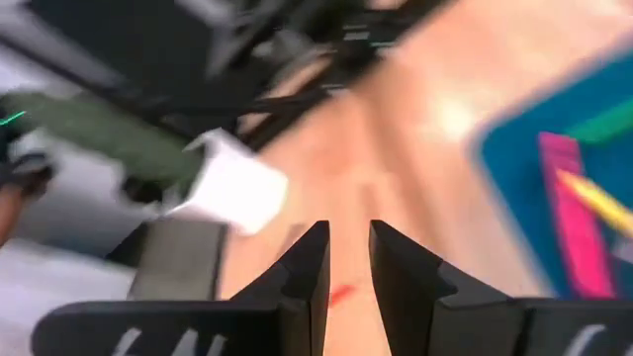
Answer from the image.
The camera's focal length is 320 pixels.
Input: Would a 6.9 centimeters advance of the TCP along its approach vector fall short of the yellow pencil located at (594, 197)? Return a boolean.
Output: True
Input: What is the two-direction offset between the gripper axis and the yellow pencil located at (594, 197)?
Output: Right by 19.0 centimeters; down by 3.9 centimeters
